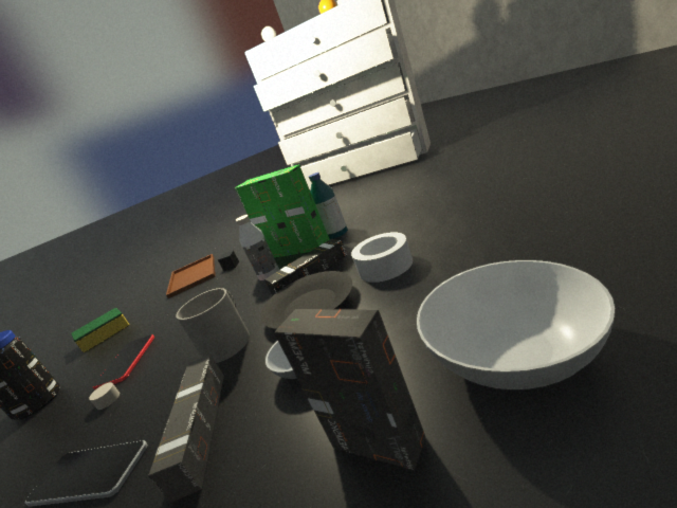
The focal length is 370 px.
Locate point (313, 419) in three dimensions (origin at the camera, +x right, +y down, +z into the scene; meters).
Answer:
(-0.030, 0.198, 0.448)

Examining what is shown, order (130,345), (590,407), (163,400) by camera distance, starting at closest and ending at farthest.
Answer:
(590,407)
(163,400)
(130,345)

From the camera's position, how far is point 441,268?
65.7cm

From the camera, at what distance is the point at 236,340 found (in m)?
0.644

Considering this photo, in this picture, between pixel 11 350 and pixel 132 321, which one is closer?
pixel 11 350

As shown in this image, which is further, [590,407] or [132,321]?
[132,321]

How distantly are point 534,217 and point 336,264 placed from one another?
404 millimetres

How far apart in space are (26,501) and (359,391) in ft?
1.618

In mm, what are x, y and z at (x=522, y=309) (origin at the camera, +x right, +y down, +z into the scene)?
(230, 70, 470)

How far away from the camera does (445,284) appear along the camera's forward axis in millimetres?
489

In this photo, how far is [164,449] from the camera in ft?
1.389

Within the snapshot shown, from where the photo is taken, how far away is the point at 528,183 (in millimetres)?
857

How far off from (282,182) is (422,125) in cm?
86.0

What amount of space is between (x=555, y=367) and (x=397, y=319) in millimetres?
267

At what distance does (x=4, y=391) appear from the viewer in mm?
675

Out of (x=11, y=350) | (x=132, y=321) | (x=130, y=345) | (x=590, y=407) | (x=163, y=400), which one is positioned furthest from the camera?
(x=132, y=321)

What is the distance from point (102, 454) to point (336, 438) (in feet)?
1.177

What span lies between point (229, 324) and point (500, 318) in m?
0.424

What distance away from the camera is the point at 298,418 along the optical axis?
18.03 inches

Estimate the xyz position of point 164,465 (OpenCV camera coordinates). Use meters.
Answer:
(-0.186, 0.226, 0.401)

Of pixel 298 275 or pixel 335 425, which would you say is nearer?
pixel 335 425

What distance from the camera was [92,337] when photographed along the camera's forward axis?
895 millimetres

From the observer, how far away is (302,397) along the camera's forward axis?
48.9cm
